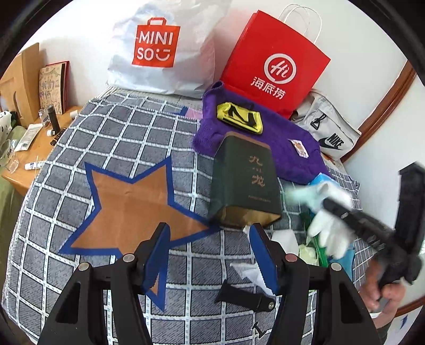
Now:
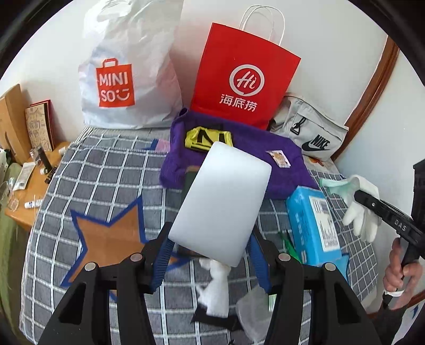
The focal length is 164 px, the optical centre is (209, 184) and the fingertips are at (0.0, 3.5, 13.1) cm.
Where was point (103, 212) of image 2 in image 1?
[126, 168]
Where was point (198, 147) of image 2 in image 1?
[230, 120]
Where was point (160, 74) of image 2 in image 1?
[205, 43]
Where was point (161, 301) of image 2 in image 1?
[187, 274]
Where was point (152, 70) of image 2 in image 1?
[199, 37]
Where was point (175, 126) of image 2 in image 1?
[208, 97]
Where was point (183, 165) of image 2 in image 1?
[220, 131]
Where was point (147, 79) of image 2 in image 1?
[192, 44]
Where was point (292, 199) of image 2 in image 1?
[313, 185]
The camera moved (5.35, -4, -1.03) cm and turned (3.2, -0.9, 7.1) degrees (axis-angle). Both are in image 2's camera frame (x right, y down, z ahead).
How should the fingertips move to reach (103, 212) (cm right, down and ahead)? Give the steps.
Match in image 1: (126, 168)
Lens distortion: too large to triangulate
Depth ≈ 21.2 cm
Right of the camera ≈ -16.5 cm
Down from the camera ≈ 4.4 cm
From the fingertips = (right, down, depth) − fingertips = (-16.5, 4.4, 21.2) − (0.0, 3.5, 13.1) = (-16.5, 0.9, 8.1) cm
Between the fingers? no
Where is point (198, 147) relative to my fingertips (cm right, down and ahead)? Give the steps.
Match in image 1: (230, 120)
Lens distortion: small
Without the rotation = (230, 120) rotated by (-3.2, 0.9, -7.1) degrees = (225, 128)
Shift in x = 225 − 198 = 27 px
Pixels from centre = 225 − 209 = 16 px
Depth = (focal length × move right − pixels from centre × move ahead) / shift = (164 × 5.35 − 16 × (-1.03)) / 27 = (877.4 − (-16.48)) / 27 = 893.88 / 27 = 33.1 cm
Right of the camera ≈ -2.3 cm
Down from the camera ≈ -7.6 cm
From the fingertips = (right, down, depth) − fingertips = (-2.3, -7.6, 33.1) − (0.0, 3.5, 13.1) = (-2.3, -11.1, 20.0) cm
Between the fingers? no
